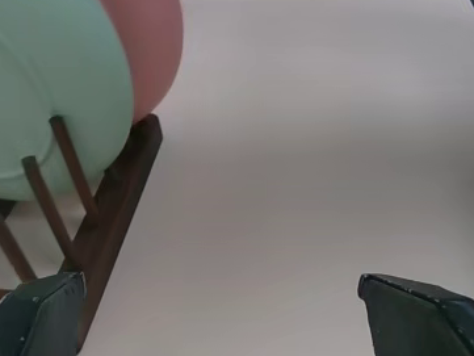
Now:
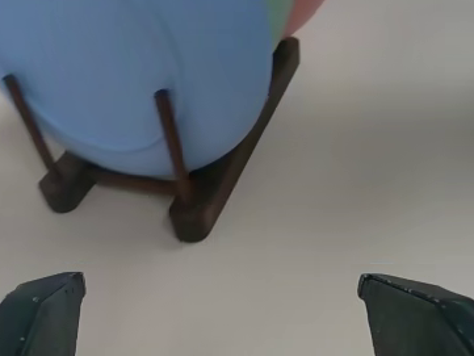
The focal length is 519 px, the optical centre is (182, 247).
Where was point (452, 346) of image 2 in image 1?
on the gripper
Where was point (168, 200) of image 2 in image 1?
hidden
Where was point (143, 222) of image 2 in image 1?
hidden
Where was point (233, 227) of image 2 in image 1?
[108, 334]
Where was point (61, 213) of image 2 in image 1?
out of view
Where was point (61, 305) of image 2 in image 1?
on the gripper
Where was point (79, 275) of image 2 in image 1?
on the gripper
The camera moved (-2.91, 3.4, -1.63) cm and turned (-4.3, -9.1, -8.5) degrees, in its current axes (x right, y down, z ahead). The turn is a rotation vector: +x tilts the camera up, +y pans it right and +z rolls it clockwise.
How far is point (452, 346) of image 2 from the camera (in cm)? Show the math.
In image 1: it moves with the camera, so can't triangulate
Estimated depth ≈ 7.2 cm
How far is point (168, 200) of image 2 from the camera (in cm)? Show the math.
In image 1: hidden, so can't triangulate
Estimated depth ≈ 32.4 cm
